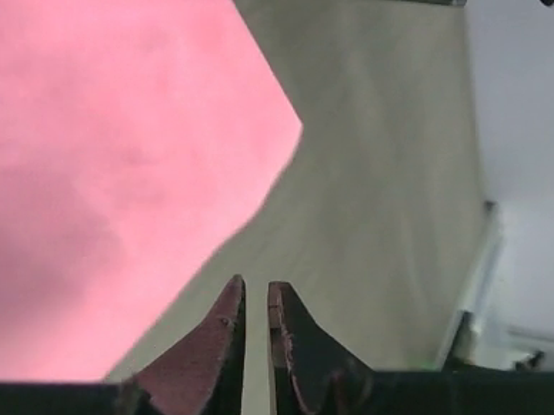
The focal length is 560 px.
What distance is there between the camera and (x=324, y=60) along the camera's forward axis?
380 millimetres

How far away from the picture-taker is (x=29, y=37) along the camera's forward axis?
6.64 inches

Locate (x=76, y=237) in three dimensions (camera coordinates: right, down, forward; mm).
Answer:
(-65, 10, 180)

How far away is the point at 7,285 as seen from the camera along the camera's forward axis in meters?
0.160

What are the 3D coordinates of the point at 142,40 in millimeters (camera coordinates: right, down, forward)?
(-49, -60, 201)

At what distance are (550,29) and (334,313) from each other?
1.507 ft

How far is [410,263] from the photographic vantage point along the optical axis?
1.819ft

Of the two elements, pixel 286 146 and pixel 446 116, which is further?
pixel 446 116

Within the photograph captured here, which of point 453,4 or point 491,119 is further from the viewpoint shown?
point 491,119

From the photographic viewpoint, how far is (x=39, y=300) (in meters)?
0.168

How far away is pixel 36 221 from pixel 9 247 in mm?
12

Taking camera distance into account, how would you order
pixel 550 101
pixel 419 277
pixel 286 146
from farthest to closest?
1. pixel 550 101
2. pixel 419 277
3. pixel 286 146

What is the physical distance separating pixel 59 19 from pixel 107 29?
18 mm

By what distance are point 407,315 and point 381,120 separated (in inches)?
8.12

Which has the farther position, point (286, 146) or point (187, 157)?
point (286, 146)

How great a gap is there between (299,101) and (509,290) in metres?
0.729

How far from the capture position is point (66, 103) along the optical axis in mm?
179

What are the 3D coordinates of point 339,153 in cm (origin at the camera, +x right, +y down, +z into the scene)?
(4.5, -3.9, 40.6)

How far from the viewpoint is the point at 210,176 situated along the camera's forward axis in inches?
8.85

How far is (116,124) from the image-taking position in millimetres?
193

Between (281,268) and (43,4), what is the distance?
0.723ft

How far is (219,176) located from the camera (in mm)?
228

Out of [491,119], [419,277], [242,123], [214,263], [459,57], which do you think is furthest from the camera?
[491,119]
